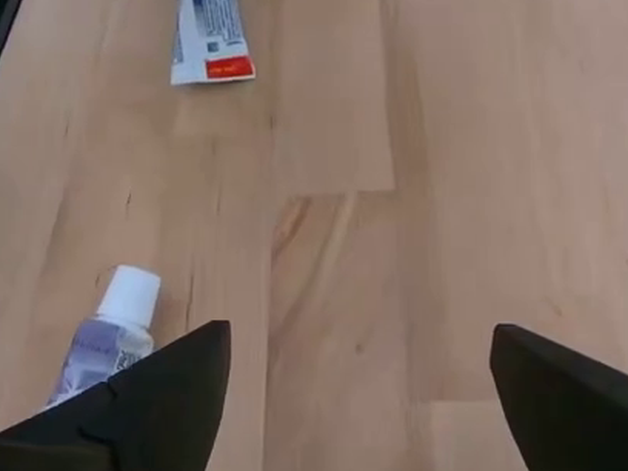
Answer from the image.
To bring the white cap seen at (128, 305) over to the small white toothpaste tube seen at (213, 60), does the robot need to move it down or up in the image?
Answer:
up
which direction does the small white toothpaste tube have to move sideways to be centered in the pic?
Answer:
right
With an aperture of 0.04 m, is the gripper too narrow for the white cap seen at (128, 305)? Return a boolean.
Answer:
False
